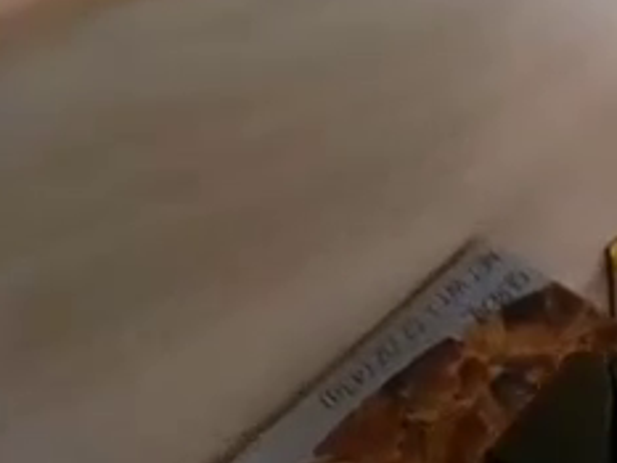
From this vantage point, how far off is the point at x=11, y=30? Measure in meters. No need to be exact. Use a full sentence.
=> The z-distance from the camera to the point at x=11, y=30 is 0.10m.
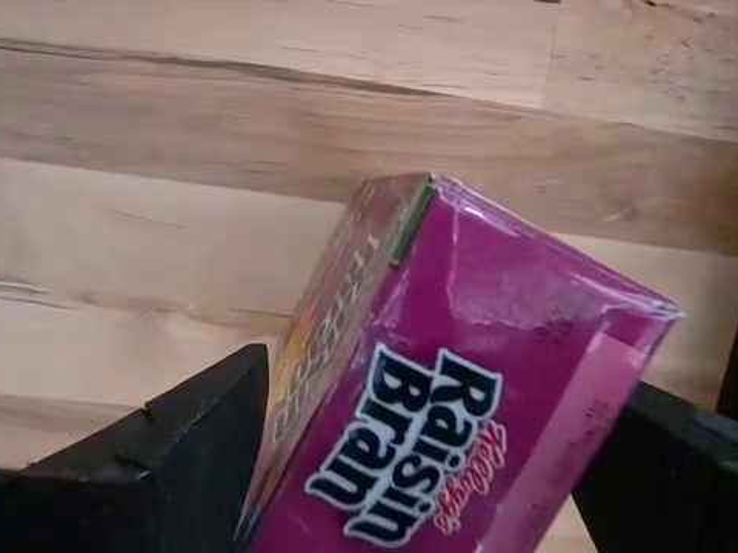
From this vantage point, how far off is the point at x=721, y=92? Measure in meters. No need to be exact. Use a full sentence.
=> The z-distance from the camera to the point at x=721, y=92 is 0.19m.
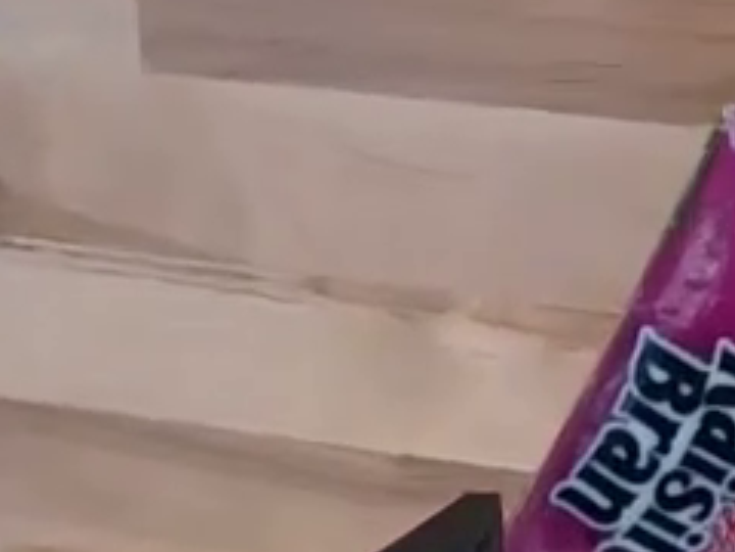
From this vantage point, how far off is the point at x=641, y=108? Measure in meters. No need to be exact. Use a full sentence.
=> The z-distance from the camera to the point at x=641, y=108 is 0.22m.
